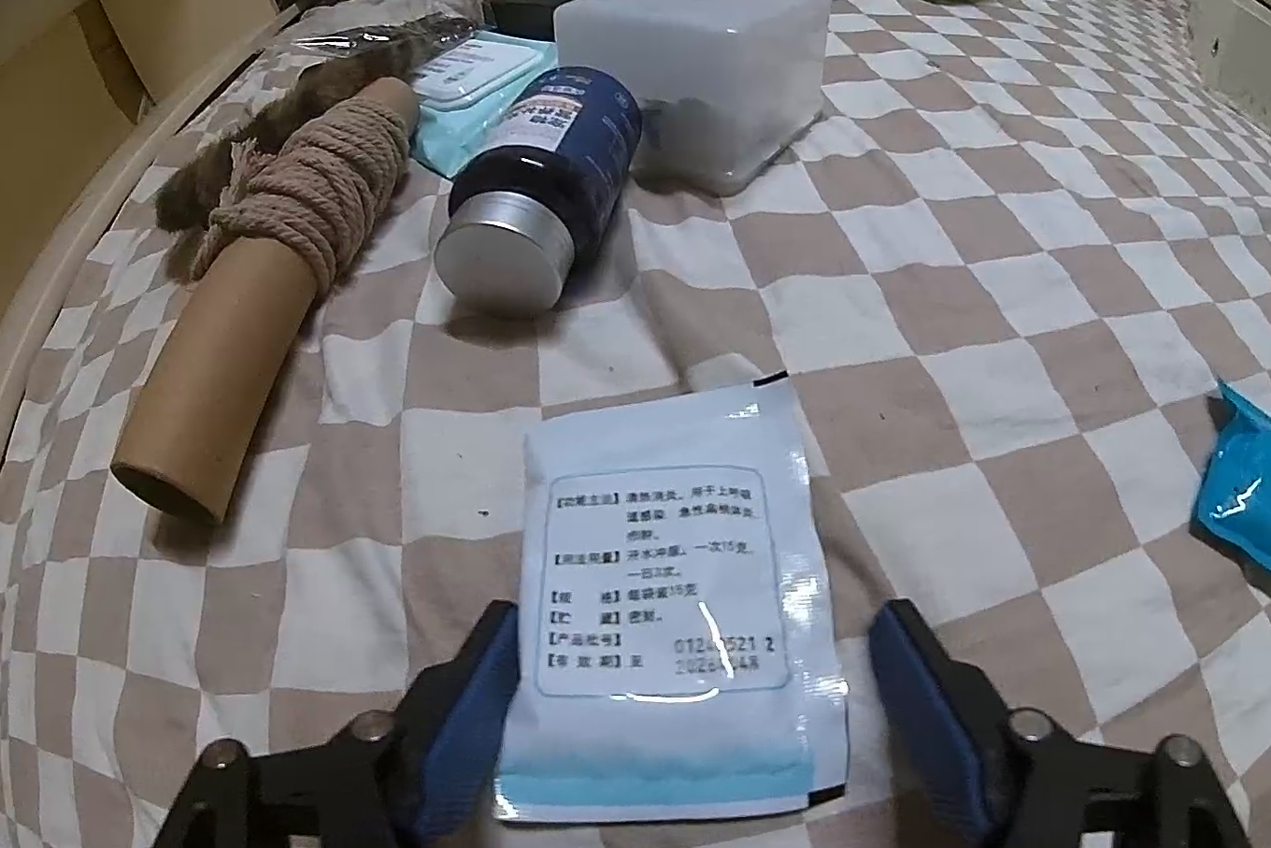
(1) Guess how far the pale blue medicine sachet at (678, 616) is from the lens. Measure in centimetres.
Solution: Looks like 10.3 cm.
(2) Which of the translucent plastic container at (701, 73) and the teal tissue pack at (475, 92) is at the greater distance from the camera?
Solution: The teal tissue pack, it's more distant.
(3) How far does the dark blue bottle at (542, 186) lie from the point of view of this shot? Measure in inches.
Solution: Somewhere near 5.7 in.
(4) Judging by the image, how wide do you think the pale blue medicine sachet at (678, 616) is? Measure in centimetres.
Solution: 6.2 cm or so.
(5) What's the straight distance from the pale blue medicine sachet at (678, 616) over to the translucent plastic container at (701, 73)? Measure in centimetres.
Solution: I get 17.2 cm.
